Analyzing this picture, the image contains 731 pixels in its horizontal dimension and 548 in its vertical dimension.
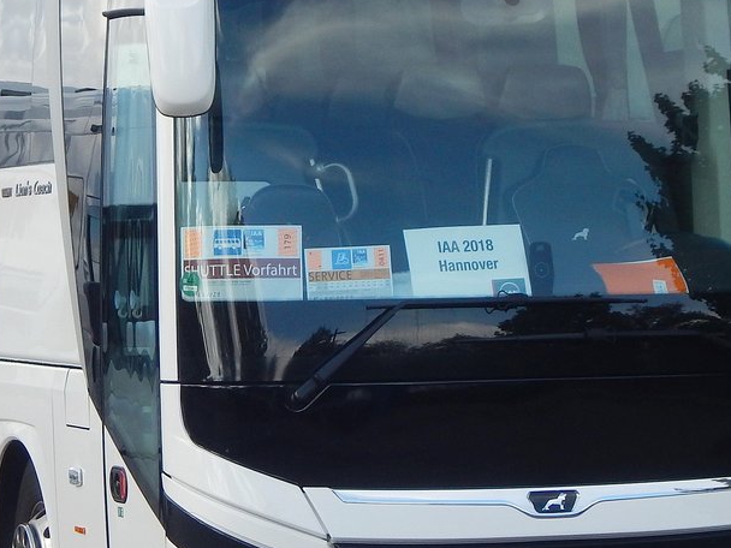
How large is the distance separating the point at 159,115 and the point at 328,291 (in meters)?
0.91

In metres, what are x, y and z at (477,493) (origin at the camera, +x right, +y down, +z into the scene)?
(0.39, 0.76, 7.79)

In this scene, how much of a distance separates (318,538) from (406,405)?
0.55 metres

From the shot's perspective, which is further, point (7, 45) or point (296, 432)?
point (7, 45)

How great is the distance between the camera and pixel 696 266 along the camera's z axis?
26.5 feet

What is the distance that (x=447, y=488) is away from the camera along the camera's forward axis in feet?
25.5

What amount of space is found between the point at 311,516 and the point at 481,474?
2.05 feet

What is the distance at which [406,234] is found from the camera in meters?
7.75

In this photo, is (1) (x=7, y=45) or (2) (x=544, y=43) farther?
(1) (x=7, y=45)

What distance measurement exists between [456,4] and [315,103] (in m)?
0.67

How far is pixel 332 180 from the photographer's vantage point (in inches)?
305

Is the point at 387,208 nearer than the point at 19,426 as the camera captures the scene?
Yes

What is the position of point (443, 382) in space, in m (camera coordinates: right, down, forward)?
(0.27, 0.38, 7.75)

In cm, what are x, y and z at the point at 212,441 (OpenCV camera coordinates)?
(-53, 58, 768)

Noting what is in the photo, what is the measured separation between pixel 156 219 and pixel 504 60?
1.37 m

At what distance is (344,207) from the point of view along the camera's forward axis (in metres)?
7.73

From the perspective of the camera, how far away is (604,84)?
8.15 m

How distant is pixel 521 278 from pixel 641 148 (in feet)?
2.28

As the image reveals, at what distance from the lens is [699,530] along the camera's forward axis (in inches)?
313

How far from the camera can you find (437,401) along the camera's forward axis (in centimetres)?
775

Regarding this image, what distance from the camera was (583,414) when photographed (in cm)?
791
